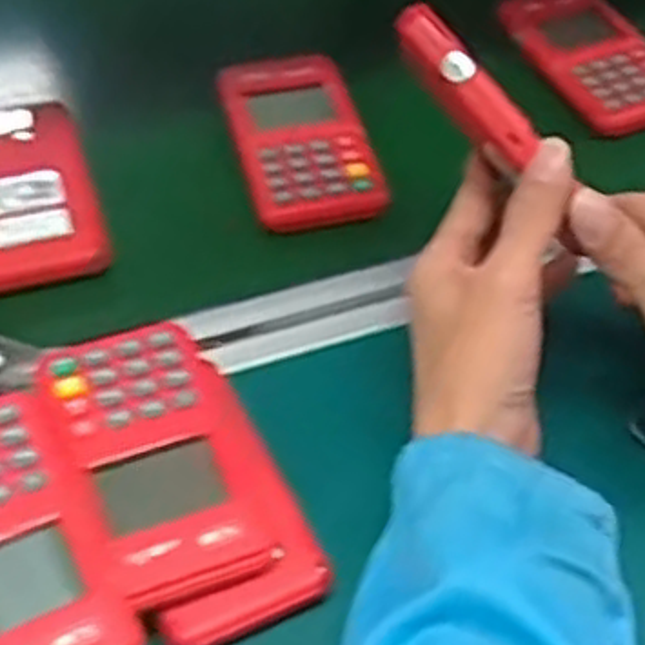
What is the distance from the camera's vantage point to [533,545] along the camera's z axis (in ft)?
1.289

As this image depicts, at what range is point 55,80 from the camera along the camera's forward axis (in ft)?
4.268

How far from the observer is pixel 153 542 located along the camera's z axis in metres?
0.430

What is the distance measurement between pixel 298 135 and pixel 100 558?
285 millimetres

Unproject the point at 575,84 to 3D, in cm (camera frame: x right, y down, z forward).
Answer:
(14.8, -13.9, 64.8)

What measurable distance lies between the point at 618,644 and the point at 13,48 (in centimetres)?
105.3

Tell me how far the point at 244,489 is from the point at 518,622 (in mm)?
129

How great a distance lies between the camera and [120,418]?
47.0 cm

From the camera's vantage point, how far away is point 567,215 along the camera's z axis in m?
0.452

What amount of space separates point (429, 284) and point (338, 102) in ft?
0.645

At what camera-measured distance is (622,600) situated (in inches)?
16.34

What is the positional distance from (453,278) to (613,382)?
0.093 meters

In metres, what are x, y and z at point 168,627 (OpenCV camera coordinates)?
(-0.060, 0.118, 0.433)

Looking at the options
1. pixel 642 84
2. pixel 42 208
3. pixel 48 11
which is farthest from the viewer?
pixel 48 11

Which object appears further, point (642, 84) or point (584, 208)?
point (642, 84)

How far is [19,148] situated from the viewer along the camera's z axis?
1.986ft

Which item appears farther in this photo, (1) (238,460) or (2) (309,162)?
(2) (309,162)

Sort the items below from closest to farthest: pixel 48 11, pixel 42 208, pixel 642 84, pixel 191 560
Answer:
pixel 191 560 → pixel 42 208 → pixel 642 84 → pixel 48 11

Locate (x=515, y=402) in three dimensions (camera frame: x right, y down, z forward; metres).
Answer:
(0.077, 0.032, 0.439)

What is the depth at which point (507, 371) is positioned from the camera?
1.438ft

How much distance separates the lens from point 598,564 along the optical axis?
412 millimetres

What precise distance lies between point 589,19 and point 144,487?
41.0 cm
